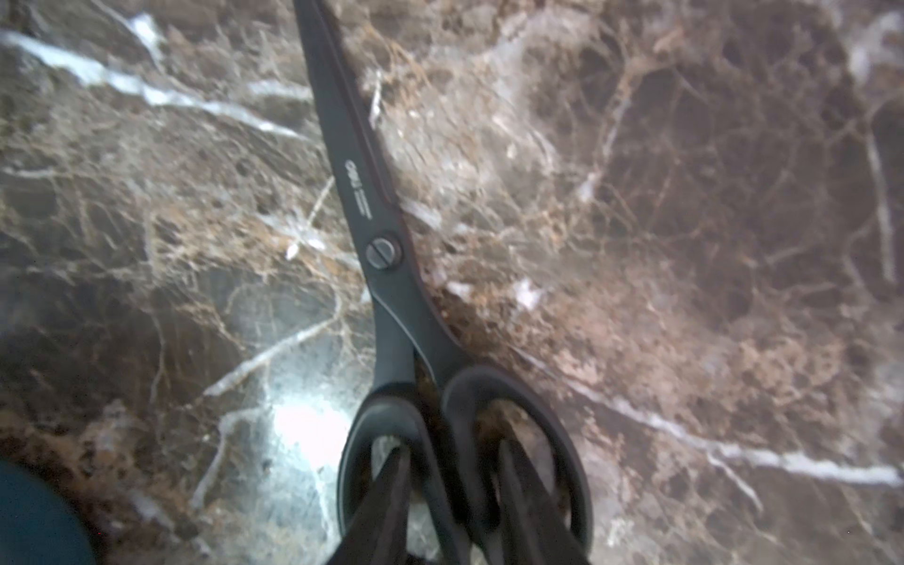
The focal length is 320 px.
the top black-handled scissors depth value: 93 millimeters
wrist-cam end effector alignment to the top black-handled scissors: right by 2 millimeters and down by 4 millimeters
